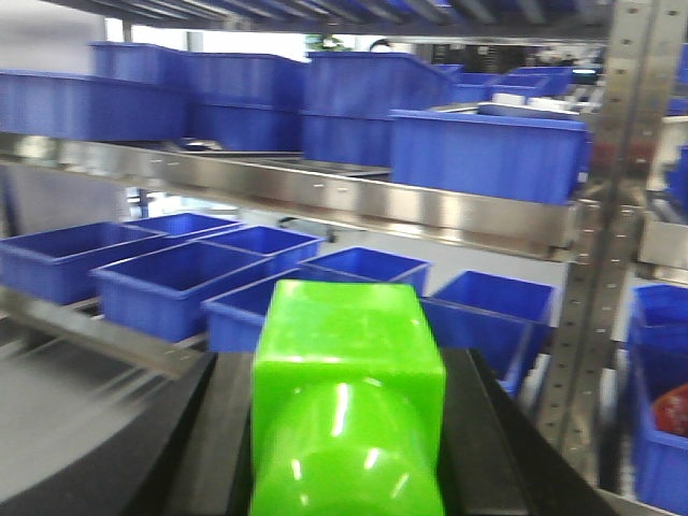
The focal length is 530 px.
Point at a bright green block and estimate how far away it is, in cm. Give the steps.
Location: (346, 399)
Edge pixels: (251, 397), (444, 399)
Span in the image = √((444 − 251)² + (399 − 397)²) = 193 px
Physical span ≈ 3.2 cm
Distance = focal length × physical span ÷ span in the image = 530 × 3.2 ÷ 193 = 8.8 cm
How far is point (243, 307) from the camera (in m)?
1.525
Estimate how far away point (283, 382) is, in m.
0.089
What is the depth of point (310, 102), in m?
1.611
